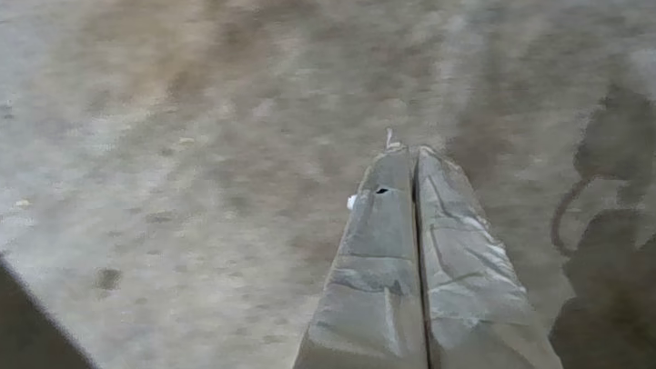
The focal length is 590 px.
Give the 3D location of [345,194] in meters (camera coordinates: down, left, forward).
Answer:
(0.009, -0.017, 0.560)

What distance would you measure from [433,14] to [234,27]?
7.38 inches

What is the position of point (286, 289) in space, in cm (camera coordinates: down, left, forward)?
(10.1, 4.0, 56.7)

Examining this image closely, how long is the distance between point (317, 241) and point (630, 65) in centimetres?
33.2

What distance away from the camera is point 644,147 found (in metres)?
0.53

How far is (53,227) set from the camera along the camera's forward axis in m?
0.59

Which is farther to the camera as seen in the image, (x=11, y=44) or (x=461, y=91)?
(x=11, y=44)

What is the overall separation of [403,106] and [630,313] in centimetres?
28.8

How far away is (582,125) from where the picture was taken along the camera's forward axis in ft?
1.75

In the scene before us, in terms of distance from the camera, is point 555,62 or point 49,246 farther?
point 49,246

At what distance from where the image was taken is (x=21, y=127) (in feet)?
1.93

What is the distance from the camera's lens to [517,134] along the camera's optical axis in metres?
0.54

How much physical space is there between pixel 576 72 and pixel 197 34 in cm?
35.6

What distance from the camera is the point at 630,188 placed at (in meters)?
0.53

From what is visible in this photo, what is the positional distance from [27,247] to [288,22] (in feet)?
1.11

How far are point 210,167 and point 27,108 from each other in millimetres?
191

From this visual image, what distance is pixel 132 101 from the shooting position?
57.6 cm

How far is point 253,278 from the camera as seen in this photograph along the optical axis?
570mm

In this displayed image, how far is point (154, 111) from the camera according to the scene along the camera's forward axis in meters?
0.57

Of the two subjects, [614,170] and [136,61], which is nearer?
[614,170]

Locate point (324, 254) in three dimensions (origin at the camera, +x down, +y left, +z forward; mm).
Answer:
(67, 3, 565)
